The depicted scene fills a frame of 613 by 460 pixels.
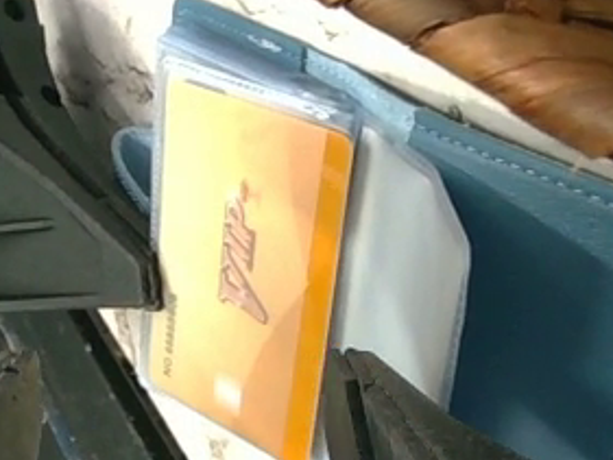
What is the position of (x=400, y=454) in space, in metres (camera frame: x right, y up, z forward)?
(0.011, -0.026, 0.099)

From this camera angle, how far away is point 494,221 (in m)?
0.161

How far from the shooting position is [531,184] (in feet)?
0.502

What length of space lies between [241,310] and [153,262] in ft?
0.102

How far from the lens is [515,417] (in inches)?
6.45

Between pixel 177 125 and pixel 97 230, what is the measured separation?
0.040m

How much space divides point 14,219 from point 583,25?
198mm

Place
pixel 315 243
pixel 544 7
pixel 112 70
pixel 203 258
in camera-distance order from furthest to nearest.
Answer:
pixel 112 70 > pixel 203 258 > pixel 315 243 > pixel 544 7

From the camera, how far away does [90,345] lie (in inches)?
13.25

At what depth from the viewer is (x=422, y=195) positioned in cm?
16.2

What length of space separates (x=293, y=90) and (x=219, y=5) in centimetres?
5.5

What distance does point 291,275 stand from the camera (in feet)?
0.622

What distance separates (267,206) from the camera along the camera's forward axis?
0.189 meters

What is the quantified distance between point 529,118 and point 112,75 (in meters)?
0.238

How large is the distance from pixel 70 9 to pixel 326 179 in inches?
6.38

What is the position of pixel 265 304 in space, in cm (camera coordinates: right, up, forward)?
(-1.0, -1.7, 19.7)

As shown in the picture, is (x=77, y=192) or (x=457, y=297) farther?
(x=77, y=192)

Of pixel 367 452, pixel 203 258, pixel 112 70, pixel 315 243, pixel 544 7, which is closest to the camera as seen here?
pixel 544 7

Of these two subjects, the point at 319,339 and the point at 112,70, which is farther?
the point at 112,70

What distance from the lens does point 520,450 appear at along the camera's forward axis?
16.5 cm

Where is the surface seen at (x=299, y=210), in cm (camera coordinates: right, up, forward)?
(-0.2, 0.4, 18.3)

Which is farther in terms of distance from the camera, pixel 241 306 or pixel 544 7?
pixel 241 306

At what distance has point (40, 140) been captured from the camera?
242 millimetres
